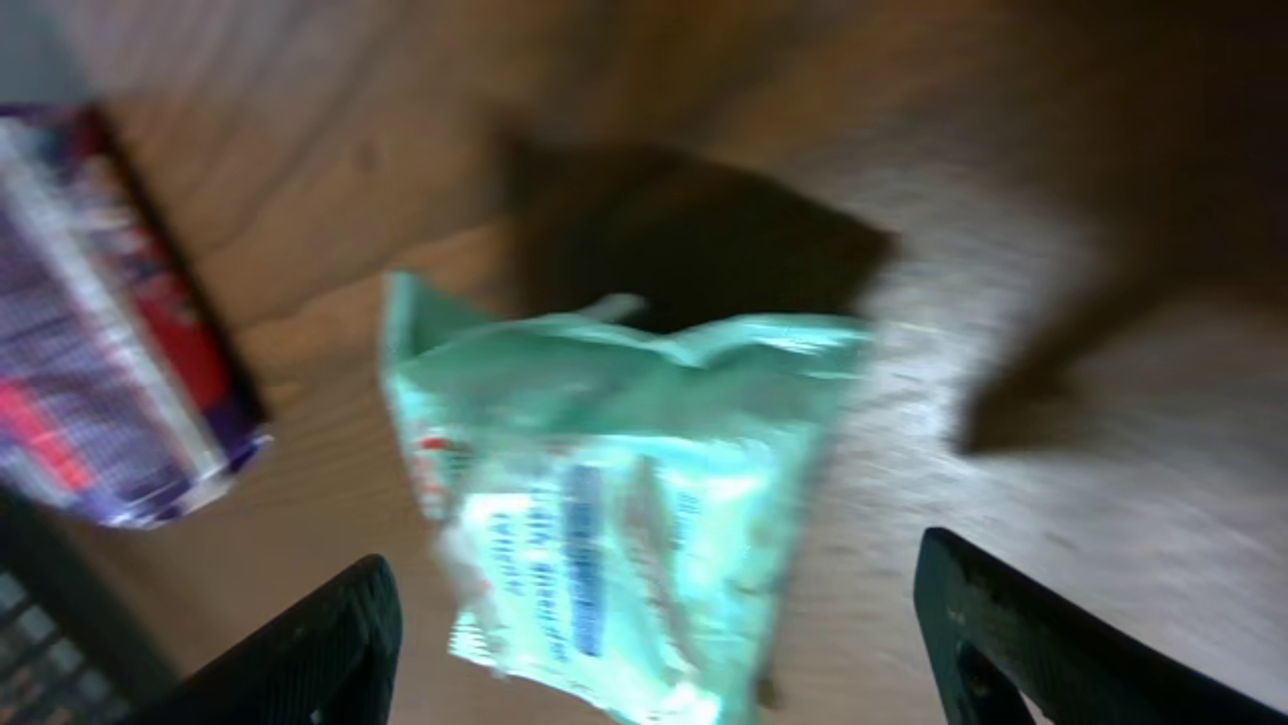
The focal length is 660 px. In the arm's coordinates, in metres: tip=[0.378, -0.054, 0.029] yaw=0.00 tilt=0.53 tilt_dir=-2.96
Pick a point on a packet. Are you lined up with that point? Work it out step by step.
Packet: pixel (610, 444)
Where the gripper would land: (669, 555)
Error right in the image ≈ -0.008 m
Error up in the image ≈ 0.020 m
Image right, in the arm's axes = (cos(yaw), sin(yaw)) = (cos(0.00), sin(0.00)) = (1.000, 0.000)
Image up, in the arm's axes = (-sin(yaw), cos(yaw)) = (0.000, 1.000)
Move = error right × image right + error up × image up = -0.008 × (1.000, 0.000) + 0.020 × (0.000, 1.000) = (-0.008, 0.020) m
Goal = tip + move = (0.378, -0.054) + (-0.008, 0.020) = (0.370, -0.034) m
Distance to move = √((-0.008)² + 0.020²) = 0.022 m
Lined up (within 0.02 m)? 0.022 ≥ 0.02, so no
